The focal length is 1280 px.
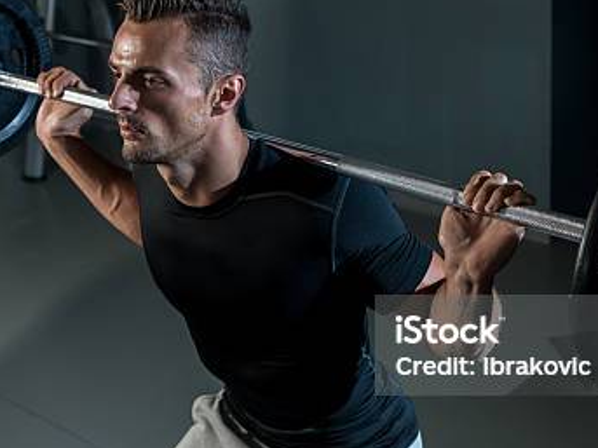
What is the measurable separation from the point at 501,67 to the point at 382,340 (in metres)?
0.93

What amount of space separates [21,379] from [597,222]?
2104mm

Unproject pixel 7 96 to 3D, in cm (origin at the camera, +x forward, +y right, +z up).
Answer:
(210, -48, 21)

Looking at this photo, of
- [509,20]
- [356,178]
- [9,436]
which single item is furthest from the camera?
[509,20]

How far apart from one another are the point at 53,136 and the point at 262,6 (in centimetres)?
218

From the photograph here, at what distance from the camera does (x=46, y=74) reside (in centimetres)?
187

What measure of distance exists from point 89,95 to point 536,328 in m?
1.71

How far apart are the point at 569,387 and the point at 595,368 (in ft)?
5.64

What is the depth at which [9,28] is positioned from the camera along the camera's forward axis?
6.84 feet

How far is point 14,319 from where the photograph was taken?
10.8 ft

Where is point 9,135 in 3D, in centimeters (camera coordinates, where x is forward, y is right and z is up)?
(210, -48, 15)

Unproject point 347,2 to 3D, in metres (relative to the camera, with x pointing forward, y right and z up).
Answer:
(3.74, 0.14, 0.65)

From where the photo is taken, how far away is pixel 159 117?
1470 millimetres

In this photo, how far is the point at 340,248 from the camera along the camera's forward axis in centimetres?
150

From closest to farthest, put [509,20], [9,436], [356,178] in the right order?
[356,178] → [9,436] → [509,20]

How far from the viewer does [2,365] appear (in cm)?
306

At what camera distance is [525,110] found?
3.45 m

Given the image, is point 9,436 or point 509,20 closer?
point 9,436

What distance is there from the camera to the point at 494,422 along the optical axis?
2.74 meters

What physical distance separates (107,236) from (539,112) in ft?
4.31

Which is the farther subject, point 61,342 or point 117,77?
point 61,342

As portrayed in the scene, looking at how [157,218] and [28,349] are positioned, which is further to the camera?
[28,349]

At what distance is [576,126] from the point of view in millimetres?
3485
